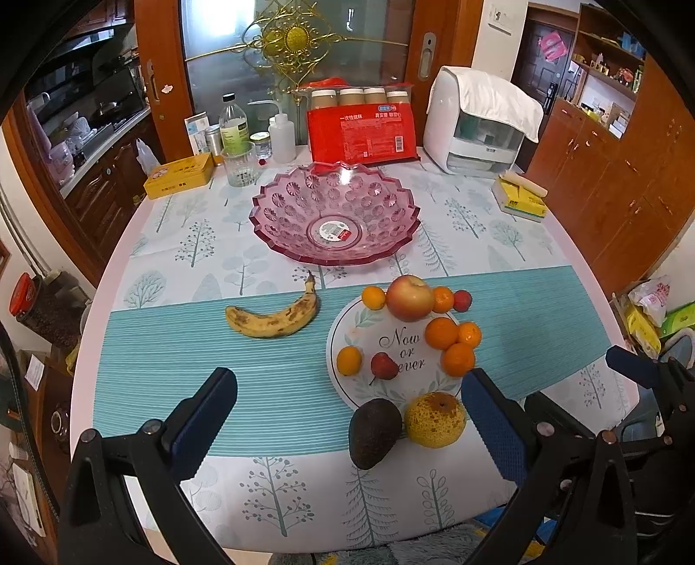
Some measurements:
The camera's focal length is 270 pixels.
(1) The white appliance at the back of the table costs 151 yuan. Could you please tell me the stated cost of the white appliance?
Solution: It costs 151 yuan.
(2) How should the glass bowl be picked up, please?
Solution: Please grip it gently and keep it level, as glass can chip or break.
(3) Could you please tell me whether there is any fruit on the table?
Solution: Yes, there is fruit on the table.
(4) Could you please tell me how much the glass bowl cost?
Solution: Sorry, I can't tell its price.
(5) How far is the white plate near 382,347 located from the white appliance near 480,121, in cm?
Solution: Just about 58.2 cm.
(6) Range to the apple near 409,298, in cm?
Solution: Its depth is about 33.4 cm.
